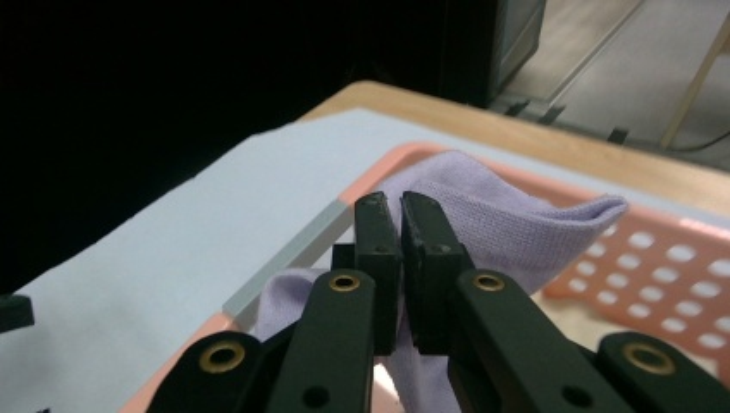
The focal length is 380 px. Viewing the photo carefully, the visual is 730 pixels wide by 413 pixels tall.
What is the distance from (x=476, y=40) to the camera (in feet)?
4.131

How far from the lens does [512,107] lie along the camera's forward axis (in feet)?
5.244

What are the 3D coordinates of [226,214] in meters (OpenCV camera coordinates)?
(-0.122, 0.007, 0.330)

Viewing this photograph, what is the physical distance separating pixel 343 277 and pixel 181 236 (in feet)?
0.946

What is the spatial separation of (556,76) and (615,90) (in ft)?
0.830

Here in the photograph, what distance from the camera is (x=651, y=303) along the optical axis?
184mm

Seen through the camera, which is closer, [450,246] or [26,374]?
[450,246]

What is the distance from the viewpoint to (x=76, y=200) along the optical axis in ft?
2.651

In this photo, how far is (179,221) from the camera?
1.091 ft

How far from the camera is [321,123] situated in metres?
0.418

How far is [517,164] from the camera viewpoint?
333mm

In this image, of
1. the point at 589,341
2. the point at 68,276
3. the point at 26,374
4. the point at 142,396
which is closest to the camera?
the point at 142,396

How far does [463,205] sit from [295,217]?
225 millimetres

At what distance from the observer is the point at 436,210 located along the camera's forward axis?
93mm

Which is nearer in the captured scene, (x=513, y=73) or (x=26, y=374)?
(x=26, y=374)

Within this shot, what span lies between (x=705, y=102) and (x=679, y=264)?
5.605ft

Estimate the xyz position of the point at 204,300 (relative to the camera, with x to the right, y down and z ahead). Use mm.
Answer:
(-114, 67, 265)

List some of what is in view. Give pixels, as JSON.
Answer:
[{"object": "lilac cloth", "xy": [508, 214]}]
